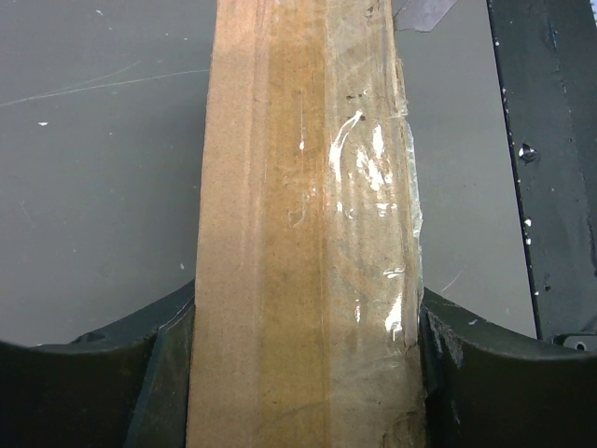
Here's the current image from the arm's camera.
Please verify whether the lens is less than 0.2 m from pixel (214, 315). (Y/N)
Y
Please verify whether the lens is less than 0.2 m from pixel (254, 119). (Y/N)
Y
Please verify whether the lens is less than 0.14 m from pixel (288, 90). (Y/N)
Y
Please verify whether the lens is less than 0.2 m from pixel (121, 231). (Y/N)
N
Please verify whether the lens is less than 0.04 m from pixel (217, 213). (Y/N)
N
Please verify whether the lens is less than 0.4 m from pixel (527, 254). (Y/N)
Y
